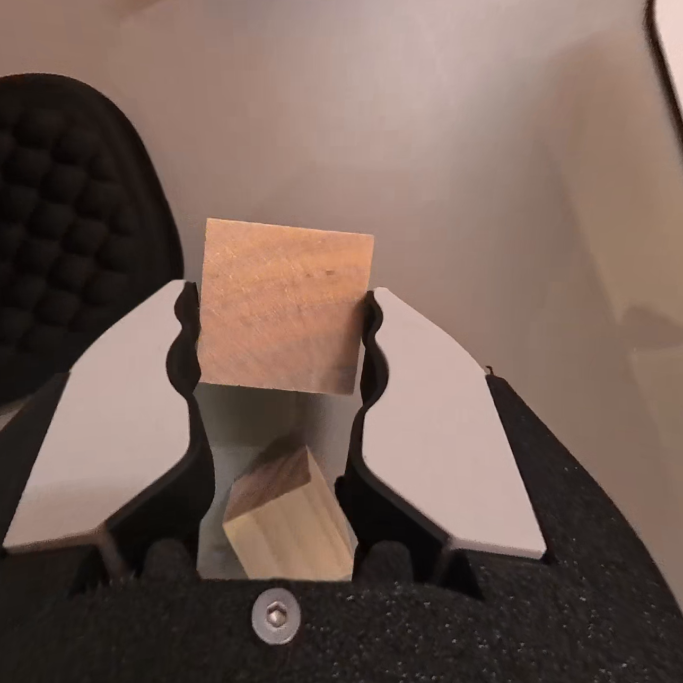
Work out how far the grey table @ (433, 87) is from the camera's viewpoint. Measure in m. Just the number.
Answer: 0.188
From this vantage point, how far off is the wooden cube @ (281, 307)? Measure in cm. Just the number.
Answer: 12.8
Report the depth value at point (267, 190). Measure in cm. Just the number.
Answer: 18.4
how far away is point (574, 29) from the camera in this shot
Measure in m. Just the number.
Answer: 0.193
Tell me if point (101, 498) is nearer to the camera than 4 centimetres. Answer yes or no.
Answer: No.
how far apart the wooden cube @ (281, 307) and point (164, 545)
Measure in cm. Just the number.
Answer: 8.0
